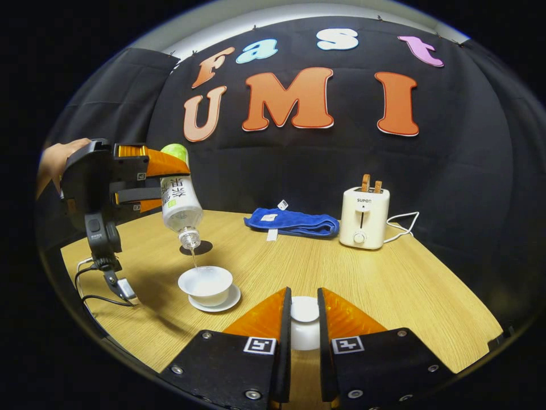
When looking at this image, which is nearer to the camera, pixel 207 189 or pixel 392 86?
pixel 392 86

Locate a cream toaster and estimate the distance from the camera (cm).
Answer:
(364,217), 38.8 cm

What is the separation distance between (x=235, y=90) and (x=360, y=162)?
640mm

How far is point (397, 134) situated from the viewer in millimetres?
450

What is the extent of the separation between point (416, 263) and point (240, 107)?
84.8cm

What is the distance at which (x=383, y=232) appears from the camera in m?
0.380

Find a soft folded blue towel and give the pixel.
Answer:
(289, 222)

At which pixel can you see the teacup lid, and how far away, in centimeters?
(305,308), 11.2 centimeters

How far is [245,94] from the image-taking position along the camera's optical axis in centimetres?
63.7

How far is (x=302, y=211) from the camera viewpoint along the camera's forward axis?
69.0 centimetres

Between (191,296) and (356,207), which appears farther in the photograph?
(356,207)

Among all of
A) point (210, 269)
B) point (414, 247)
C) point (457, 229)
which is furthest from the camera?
point (457, 229)

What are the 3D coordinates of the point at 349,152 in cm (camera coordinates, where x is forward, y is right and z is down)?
(55.0, 25.1, -20.2)

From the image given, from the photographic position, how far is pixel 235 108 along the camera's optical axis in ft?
2.196

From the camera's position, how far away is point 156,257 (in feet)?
1.269

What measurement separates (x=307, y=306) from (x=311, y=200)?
569 millimetres

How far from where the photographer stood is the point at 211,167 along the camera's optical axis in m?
0.798

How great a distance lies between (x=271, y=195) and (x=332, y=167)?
10.54 inches

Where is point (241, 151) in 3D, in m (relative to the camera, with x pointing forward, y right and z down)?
(0.715, -0.135, -0.249)

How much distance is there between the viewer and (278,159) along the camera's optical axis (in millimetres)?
665

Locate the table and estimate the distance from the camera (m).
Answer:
[391,285], 0.242 m
